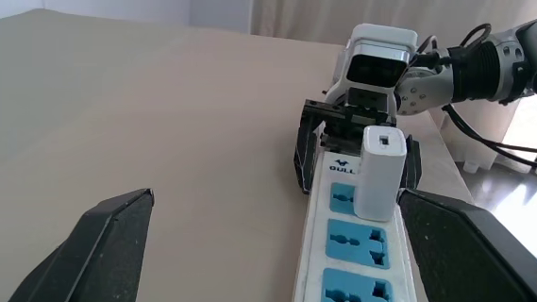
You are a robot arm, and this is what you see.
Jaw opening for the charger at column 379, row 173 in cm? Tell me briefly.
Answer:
Approximately 2.3cm.
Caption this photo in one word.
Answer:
Charging
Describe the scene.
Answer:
A robot arm reaches over a beige table, its black gripper around a white plug-in adapter on a white power strip with blue sockets. Dark gripper fingers from the camera's own side show at the lower left and right. Pale curtains hang in the background.
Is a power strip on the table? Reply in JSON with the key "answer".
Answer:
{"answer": "yes"}
